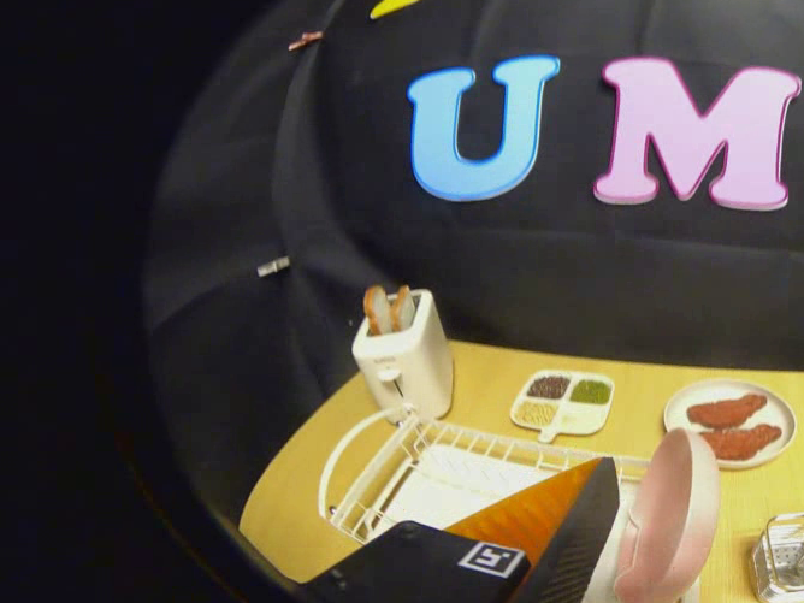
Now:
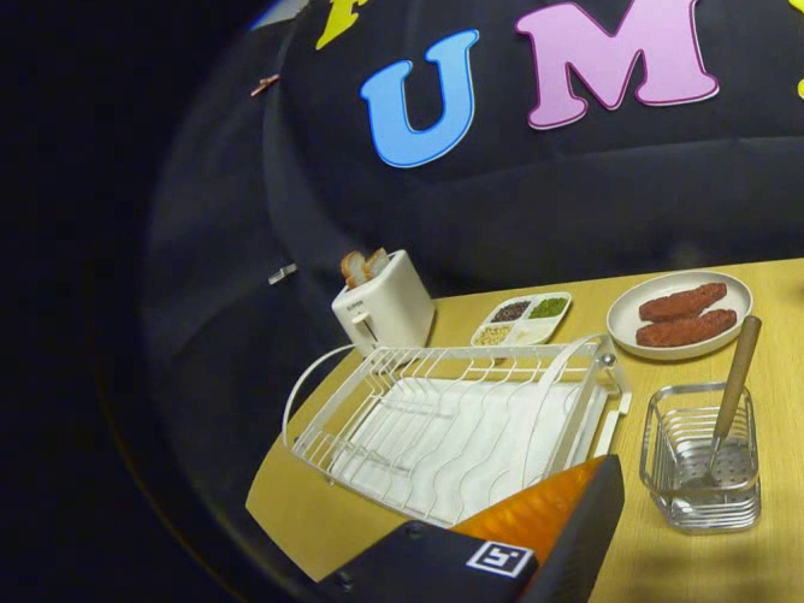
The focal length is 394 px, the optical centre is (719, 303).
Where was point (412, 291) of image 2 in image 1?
[439, 344]
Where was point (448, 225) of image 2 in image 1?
[480, 274]
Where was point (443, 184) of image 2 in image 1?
[483, 228]
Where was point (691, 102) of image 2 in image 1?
[759, 210]
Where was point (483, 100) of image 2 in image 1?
[547, 148]
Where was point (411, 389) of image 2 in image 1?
[447, 459]
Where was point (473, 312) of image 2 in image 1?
[499, 374]
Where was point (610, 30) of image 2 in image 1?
[701, 109]
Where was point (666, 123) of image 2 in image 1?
[729, 223]
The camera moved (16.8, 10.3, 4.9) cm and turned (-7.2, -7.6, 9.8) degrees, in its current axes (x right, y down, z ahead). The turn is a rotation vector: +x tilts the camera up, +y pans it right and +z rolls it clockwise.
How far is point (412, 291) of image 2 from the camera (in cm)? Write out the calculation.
Same point in image 1: (439, 344)
Lens distortion: too large to triangulate
Estimated depth ≈ 54.3 cm
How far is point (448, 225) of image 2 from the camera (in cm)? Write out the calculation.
Same point in image 1: (480, 274)
Lens distortion: too large to triangulate
Estimated depth ≈ 65.7 cm
